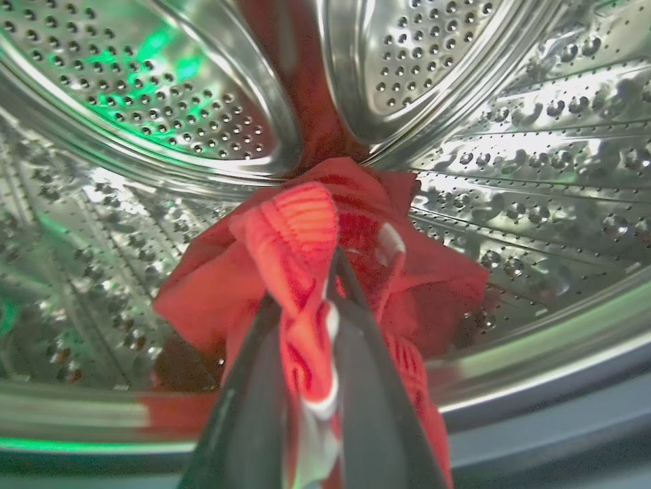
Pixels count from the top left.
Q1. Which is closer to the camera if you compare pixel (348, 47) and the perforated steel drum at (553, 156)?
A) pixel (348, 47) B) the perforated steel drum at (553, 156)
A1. B

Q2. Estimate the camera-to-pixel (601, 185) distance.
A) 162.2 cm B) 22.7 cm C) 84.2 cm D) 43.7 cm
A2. B

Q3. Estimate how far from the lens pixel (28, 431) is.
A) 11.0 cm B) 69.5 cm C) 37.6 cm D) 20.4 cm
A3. A

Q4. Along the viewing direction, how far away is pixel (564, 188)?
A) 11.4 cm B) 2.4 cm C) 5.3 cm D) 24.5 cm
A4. D

